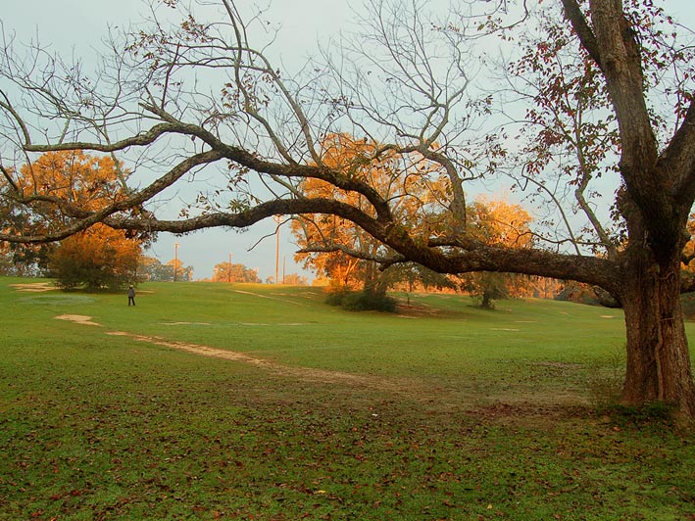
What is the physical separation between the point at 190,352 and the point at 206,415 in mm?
10497

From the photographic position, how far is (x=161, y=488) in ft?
19.6

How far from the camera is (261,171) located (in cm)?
888

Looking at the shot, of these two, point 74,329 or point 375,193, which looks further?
point 74,329

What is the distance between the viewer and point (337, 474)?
6527mm

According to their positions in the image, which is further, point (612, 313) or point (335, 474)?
point (612, 313)

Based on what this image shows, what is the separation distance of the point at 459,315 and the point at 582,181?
4248cm

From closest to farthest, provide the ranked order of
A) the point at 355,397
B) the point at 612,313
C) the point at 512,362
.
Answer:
1. the point at 355,397
2. the point at 512,362
3. the point at 612,313

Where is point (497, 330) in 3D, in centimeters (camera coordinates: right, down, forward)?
(935, 437, 3548)

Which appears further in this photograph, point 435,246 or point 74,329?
point 74,329

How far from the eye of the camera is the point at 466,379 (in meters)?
14.1

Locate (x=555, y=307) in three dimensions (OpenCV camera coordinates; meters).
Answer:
(27.20, 6.10, 74.49)

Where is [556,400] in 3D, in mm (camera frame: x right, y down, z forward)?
(4131, 2764, 11260)

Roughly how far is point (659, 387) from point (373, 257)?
5.21 meters

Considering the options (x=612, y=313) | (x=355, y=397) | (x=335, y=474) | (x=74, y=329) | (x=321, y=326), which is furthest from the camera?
(x=612, y=313)

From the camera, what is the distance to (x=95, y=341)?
69.3 ft

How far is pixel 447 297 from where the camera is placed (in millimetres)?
73994

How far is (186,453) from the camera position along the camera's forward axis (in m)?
7.14

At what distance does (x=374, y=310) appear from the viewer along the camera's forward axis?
166 feet

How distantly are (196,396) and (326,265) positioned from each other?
36.3 m

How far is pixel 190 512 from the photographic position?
5.37 metres

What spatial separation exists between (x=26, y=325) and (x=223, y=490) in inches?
922

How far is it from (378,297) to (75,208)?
42.2 meters
